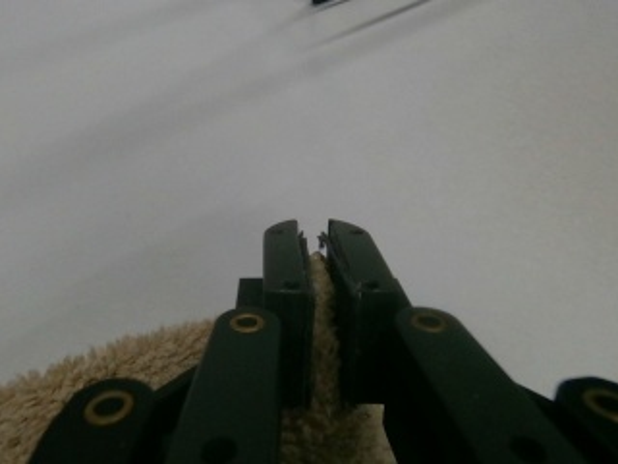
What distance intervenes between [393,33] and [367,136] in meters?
0.073

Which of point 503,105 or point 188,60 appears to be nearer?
point 188,60

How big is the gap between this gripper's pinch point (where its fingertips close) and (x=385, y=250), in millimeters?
56

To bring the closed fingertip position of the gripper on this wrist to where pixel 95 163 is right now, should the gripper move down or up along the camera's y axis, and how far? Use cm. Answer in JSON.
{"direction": "up", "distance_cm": 3.4}

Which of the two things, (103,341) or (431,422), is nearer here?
(431,422)

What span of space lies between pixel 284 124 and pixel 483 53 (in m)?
0.123

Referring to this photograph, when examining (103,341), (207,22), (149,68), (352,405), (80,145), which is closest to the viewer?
(352,405)

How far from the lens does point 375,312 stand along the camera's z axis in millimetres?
77

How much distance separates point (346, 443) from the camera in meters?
0.086

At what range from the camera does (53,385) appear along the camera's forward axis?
9.1cm

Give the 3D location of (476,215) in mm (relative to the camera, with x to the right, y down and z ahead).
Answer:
(68, -7, 179)

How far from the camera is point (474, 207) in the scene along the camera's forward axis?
18.0cm

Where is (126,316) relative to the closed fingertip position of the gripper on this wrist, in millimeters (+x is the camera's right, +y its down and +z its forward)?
(-58, 20, 17)

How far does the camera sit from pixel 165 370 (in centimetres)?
9.5

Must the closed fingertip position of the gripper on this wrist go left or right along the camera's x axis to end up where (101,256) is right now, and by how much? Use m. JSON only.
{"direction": "left", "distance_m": 0.070}

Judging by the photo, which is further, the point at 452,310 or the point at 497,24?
the point at 497,24

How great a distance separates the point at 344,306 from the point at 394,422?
22mm

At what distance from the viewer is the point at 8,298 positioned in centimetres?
12.5

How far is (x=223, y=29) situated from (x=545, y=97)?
165 millimetres

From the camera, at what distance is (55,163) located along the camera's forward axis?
14.9cm

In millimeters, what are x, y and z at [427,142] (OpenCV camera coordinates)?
(52, -40, 192)

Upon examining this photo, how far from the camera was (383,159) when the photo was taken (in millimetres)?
182

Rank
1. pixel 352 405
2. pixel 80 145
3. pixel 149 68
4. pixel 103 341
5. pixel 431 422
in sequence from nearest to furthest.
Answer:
pixel 431 422, pixel 352 405, pixel 103 341, pixel 80 145, pixel 149 68

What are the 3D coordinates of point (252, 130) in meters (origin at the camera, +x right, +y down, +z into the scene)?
(-0.024, -0.043, 0.175)

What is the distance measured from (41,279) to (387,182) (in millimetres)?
134

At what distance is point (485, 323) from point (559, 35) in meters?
0.187

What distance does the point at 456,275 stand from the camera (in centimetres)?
16.4
